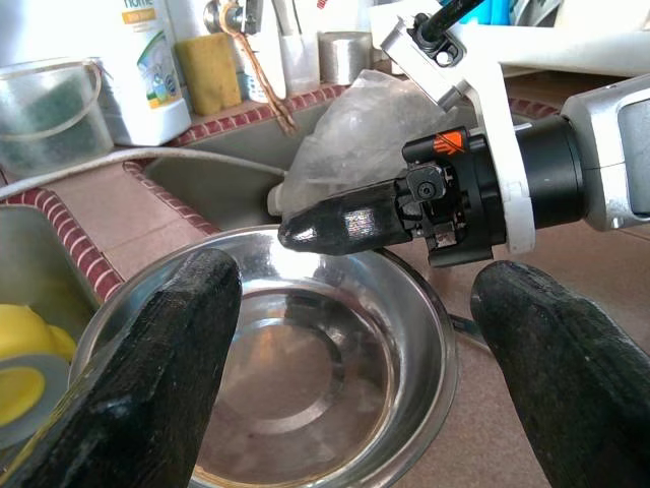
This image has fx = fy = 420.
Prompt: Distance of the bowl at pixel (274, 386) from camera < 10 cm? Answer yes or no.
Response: no

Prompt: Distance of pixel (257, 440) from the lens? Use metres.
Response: about 0.161 m

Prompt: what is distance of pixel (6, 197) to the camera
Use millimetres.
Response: about 375 mm

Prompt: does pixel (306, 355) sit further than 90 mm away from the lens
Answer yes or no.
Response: yes

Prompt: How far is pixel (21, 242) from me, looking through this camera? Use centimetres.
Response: about 38.5 cm

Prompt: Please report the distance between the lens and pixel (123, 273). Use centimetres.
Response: about 25.7 cm

